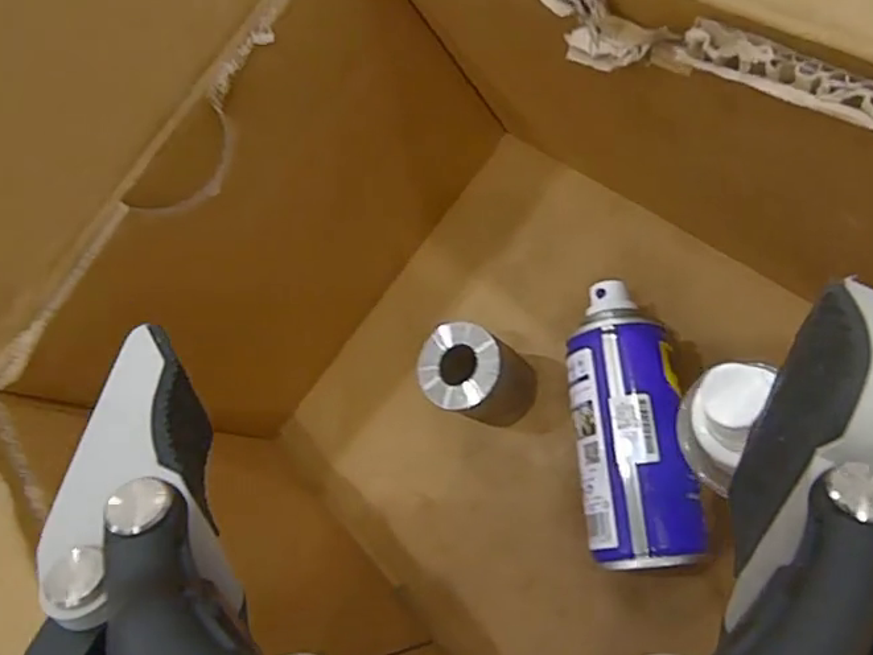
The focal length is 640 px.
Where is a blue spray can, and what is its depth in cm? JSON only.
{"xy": [629, 453], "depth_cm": 23.0}
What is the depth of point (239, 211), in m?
0.27
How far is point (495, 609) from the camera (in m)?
0.28
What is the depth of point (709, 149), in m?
0.21
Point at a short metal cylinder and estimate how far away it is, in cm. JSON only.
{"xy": [474, 374], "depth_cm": 26.0}
